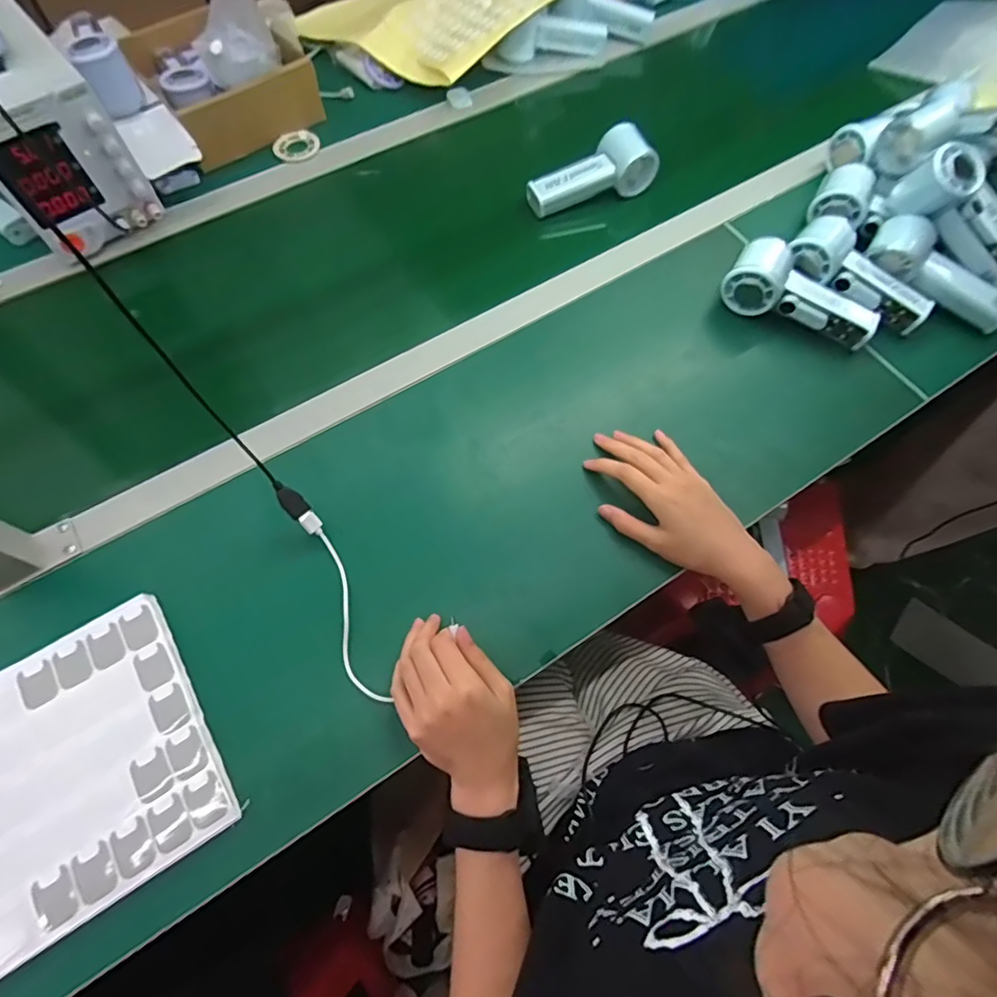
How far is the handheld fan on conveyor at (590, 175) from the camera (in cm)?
64.4
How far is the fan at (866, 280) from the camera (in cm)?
57.0
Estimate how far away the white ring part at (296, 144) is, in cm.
71.5
